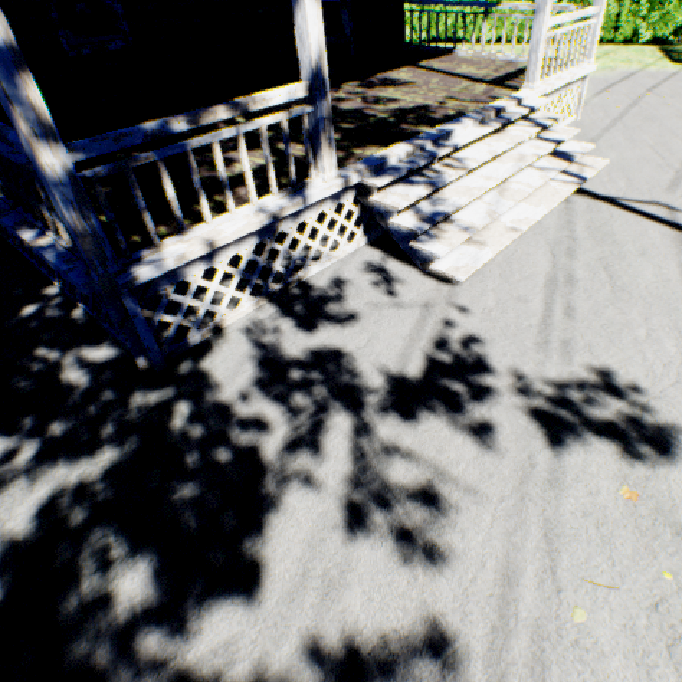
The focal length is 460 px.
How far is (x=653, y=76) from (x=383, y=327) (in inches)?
522

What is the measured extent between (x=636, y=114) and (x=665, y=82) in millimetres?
3454

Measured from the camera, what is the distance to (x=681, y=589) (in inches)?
105

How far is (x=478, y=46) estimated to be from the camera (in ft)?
55.4

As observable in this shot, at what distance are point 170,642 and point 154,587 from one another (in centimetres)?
36

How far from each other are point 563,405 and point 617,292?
1934 mm

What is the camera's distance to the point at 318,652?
8.91ft

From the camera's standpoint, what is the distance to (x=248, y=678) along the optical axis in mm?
2675

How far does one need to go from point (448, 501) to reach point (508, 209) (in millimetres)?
4439

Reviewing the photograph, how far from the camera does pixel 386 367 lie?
4.35 metres

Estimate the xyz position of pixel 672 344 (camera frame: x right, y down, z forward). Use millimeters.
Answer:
(3229, 33, 4179)

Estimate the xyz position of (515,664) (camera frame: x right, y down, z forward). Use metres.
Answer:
(0.97, 1.77, 2.54)

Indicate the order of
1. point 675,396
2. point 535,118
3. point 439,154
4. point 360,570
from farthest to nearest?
point 535,118, point 439,154, point 675,396, point 360,570

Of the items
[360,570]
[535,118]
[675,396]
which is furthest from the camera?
[535,118]

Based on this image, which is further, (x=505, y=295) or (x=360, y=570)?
(x=505, y=295)

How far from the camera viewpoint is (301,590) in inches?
117

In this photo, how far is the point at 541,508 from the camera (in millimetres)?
3155

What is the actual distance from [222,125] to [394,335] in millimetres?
4870

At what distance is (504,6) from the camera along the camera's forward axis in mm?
9367

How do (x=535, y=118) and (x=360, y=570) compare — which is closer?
(x=360, y=570)

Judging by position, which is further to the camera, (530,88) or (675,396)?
(530,88)

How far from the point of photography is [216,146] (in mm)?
4105

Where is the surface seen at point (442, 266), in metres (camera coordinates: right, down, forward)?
(1.19, -0.87, 5.21)
